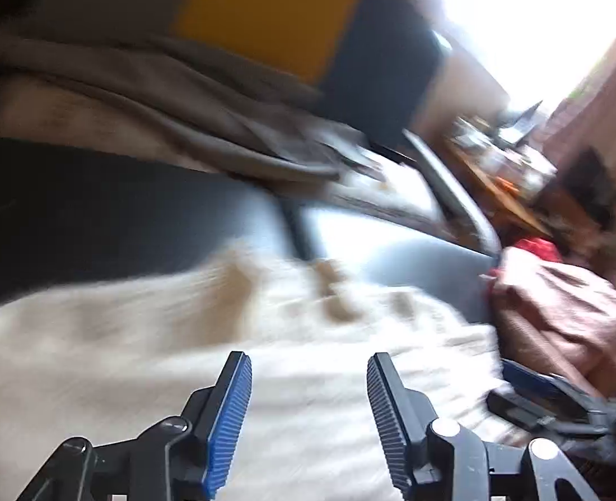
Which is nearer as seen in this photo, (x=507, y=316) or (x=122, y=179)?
(x=122, y=179)

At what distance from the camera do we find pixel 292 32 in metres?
0.696

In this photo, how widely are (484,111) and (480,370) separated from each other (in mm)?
1435

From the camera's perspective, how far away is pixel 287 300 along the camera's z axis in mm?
254

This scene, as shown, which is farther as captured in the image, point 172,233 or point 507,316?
point 507,316

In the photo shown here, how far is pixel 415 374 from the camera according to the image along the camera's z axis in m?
0.259

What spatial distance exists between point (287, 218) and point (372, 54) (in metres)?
0.691

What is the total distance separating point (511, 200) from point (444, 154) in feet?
1.127

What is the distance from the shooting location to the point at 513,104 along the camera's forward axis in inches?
54.05

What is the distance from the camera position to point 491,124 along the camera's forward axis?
1406 millimetres

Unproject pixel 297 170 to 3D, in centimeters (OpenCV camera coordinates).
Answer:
(-1.9, -14.5, 61.0)

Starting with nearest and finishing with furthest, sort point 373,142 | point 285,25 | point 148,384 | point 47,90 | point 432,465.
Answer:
point 432,465
point 148,384
point 47,90
point 285,25
point 373,142

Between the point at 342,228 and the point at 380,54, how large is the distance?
0.672 m

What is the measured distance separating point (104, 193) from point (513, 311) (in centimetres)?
50.3

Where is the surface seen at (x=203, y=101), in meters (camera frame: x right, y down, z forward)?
(-0.184, -0.263, 0.547)

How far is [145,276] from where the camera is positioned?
0.222 meters

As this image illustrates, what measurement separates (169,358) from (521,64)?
71.55 inches

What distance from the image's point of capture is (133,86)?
477mm

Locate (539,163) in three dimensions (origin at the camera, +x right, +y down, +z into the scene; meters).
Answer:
(1.074, -0.416, 1.308)

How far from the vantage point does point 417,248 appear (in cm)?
46.0

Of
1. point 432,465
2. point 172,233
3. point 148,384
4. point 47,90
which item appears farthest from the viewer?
point 47,90

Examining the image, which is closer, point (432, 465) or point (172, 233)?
point (432, 465)

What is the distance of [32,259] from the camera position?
17.8 centimetres
